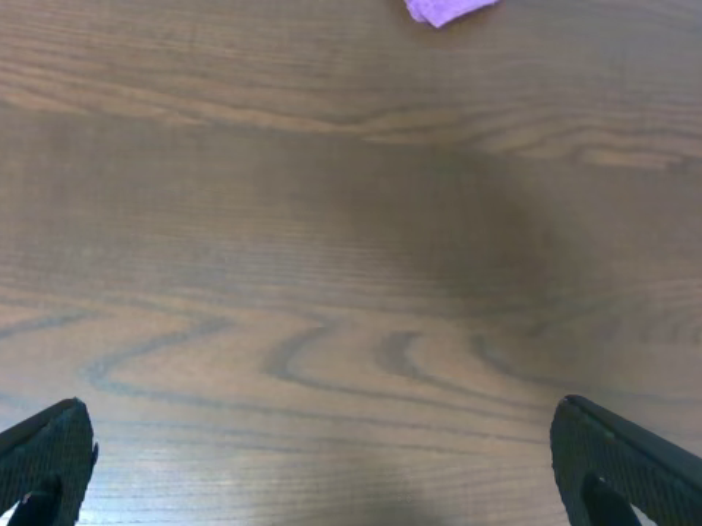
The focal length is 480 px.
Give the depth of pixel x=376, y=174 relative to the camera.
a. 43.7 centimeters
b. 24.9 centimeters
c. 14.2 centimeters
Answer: a
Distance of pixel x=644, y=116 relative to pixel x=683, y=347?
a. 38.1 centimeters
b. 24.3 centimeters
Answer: b
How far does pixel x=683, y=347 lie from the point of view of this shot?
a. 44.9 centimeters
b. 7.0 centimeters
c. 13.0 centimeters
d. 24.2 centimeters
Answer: a
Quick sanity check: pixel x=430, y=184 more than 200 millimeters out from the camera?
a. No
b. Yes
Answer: b
